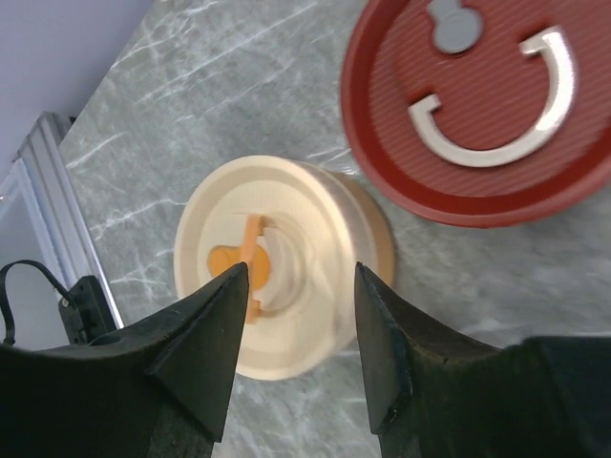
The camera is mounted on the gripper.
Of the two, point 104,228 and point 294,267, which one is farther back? point 104,228
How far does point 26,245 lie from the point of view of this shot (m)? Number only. 0.451
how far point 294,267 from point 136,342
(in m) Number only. 0.113
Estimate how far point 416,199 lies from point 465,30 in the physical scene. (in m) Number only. 0.066
